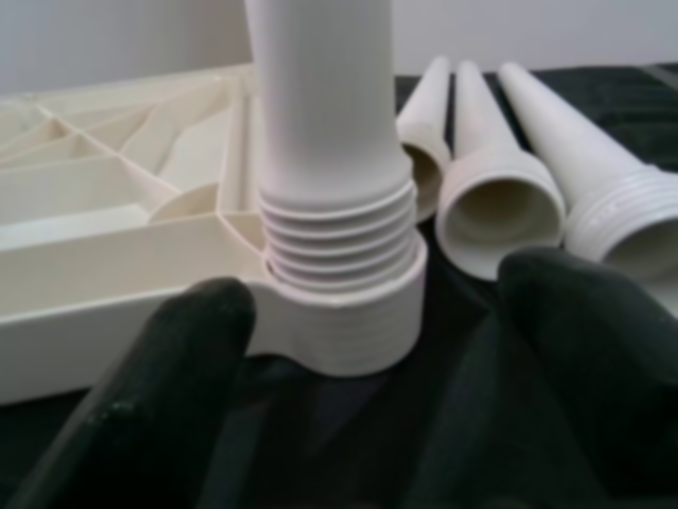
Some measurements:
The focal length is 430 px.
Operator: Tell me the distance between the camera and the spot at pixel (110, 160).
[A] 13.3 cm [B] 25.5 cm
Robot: [B] 25.5 cm
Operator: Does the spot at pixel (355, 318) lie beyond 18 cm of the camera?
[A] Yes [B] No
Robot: [B] No
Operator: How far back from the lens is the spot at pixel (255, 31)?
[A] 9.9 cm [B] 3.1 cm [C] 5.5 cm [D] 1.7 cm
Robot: [A] 9.9 cm
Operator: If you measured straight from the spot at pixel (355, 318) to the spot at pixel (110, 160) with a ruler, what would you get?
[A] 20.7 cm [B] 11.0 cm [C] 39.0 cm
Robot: [A] 20.7 cm
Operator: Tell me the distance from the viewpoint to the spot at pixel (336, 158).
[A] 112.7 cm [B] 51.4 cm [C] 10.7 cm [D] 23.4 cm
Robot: [C] 10.7 cm
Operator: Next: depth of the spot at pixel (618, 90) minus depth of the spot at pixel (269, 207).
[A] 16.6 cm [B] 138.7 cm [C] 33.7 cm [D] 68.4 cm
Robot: [C] 33.7 cm
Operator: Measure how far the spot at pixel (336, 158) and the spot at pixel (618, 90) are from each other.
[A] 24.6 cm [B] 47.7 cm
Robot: [B] 47.7 cm
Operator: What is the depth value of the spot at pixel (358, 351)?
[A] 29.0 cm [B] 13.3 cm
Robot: [B] 13.3 cm
